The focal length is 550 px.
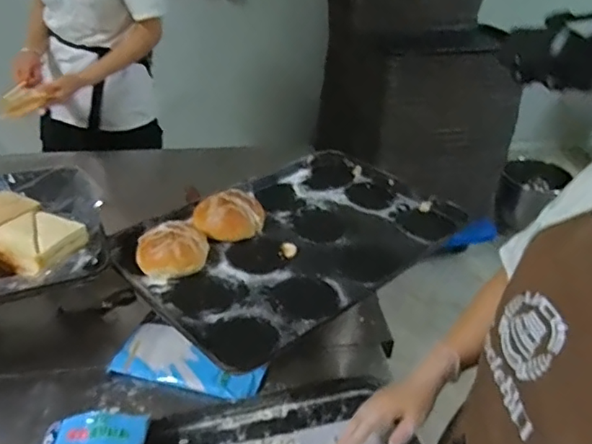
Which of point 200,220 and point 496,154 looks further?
point 496,154

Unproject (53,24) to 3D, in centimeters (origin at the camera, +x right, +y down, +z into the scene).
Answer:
(-69.1, -56.3, 156.4)

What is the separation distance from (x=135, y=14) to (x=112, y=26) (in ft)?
0.280

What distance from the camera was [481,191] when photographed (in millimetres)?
2339

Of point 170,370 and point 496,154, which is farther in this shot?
point 496,154

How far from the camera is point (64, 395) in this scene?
0.891 m

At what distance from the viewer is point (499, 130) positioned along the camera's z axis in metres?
2.184

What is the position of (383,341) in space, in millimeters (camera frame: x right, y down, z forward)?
(166, 226, 1035)

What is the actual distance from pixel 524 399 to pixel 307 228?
57.6 cm

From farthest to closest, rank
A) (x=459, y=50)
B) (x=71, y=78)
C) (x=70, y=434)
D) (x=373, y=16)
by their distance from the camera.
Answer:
(x=373, y=16) → (x=459, y=50) → (x=71, y=78) → (x=70, y=434)

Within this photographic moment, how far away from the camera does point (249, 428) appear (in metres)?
0.842

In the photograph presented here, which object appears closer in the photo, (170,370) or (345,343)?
(170,370)

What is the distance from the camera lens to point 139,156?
1.677 meters

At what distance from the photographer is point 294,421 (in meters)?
0.855

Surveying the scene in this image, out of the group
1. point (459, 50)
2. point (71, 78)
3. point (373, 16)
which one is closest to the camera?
point (71, 78)

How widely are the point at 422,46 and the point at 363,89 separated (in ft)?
1.119

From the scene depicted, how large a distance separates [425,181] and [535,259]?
1.643 m

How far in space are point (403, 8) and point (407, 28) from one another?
0.087 m

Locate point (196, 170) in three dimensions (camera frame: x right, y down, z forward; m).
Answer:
(-0.304, -0.157, 1.673)

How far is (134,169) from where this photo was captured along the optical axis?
1682 mm

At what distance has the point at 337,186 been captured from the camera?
1.207 metres

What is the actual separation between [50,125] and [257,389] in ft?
3.859

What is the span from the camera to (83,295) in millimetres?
1078
